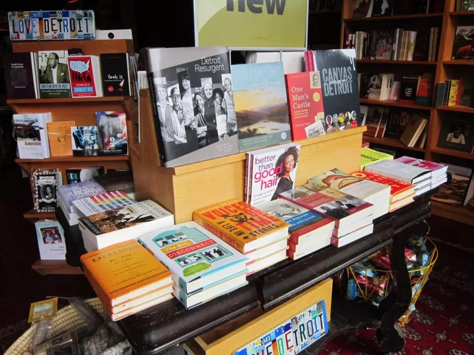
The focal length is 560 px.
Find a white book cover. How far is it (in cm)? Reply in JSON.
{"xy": [194, 254], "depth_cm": 129.1}
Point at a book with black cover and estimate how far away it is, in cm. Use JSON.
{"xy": [192, 103], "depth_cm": 141.1}
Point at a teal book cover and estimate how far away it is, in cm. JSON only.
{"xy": [260, 105], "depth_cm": 155.6}
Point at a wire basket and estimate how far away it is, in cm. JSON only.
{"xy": [389, 279], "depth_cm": 205.5}
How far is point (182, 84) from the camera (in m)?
1.39
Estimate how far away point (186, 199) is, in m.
1.45
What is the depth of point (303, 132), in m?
1.65
